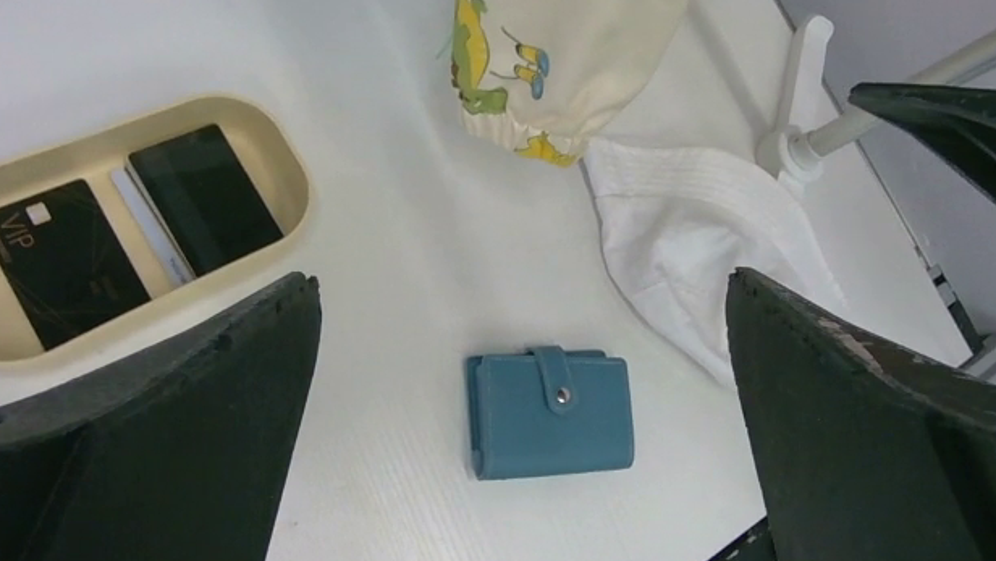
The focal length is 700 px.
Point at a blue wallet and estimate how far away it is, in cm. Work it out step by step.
Position in the image: (550, 408)
Endpoints: (544, 348), (555, 474)
Size in pixels = sqrt((555 - 544)**2 + (474 - 348)**2) = 126 px
True size ~ 7.6 cm
Depth = focal length * true size / size in pixels = 700 * 7.6 / 126 = 42.2 cm
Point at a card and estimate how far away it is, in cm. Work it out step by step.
Position in the image: (49, 233)
Endpoints: (29, 198), (98, 324)
Size in pixels = sqrt((98 - 29)**2 + (324 - 198)**2) = 144 px
True size ~ 7.9 cm
Depth = focal length * true size / size in pixels = 700 * 7.9 / 144 = 38.4 cm
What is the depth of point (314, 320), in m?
0.145
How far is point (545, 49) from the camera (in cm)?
32.7
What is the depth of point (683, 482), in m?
0.483
